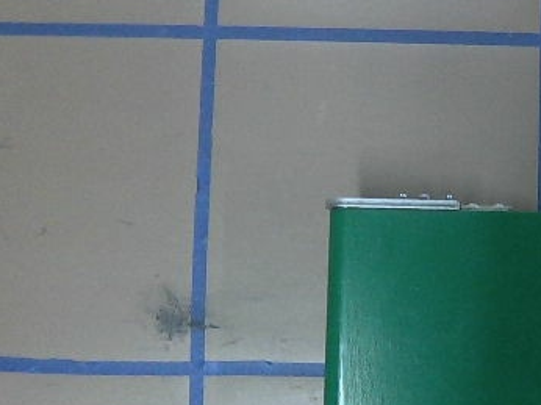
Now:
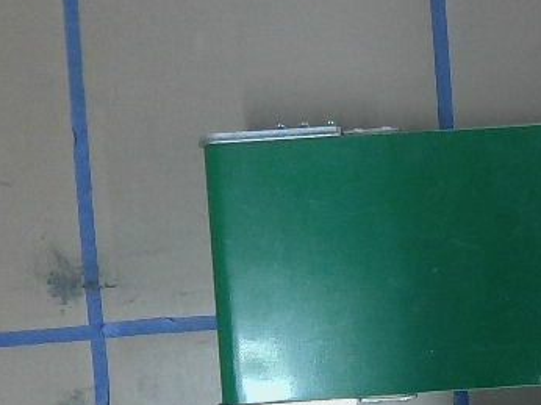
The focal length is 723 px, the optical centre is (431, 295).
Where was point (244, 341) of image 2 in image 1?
[347, 391]
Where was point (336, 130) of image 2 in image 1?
[456, 204]
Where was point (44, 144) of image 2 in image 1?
[169, 190]
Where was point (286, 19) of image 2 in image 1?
[404, 96]
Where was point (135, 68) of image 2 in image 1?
[261, 128]
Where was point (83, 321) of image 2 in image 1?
[185, 357]
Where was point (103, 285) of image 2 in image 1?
[208, 325]
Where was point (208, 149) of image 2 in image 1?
[335, 211]
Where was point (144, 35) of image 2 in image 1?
[272, 99]
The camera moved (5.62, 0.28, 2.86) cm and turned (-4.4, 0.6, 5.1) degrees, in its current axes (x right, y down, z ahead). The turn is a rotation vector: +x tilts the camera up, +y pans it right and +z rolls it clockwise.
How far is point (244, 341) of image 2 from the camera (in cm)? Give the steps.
Match in image 1: (347, 391)
Lens distortion: small
With the camera's turn undone = (347, 391) rotated by (4.4, -0.6, -5.1) degrees = (346, 342)
Disparity in x = 346 − 244 = 102 px
Pixels from centre = 346 − 431 = -85 px
Depth = (focal length × move right − pixels from centre × move ahead) / disparity = (723 × 5.62 − (-85) × 2.86) / 102 = (4063.26 − (-243.1)) / 102 = 4306.36 / 102 = 42.2 cm
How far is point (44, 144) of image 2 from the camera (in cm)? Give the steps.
Match in image 1: (169, 190)
Lens distortion: small
With the camera's turn undone = (169, 190) rotated by (4.4, -0.6, -5.1) degrees = (146, 157)
Disparity in x = 146 − 44 = 102 px
Pixels from centre = 146 − 431 = -285 px
Depth = (focal length × move right − pixels from centre × move ahead) / disparity = (723 × 5.62 − (-285) × 2.86) / 102 = (4063.26 − (-815.1)) / 102 = 4878.36 / 102 = 47.8 cm
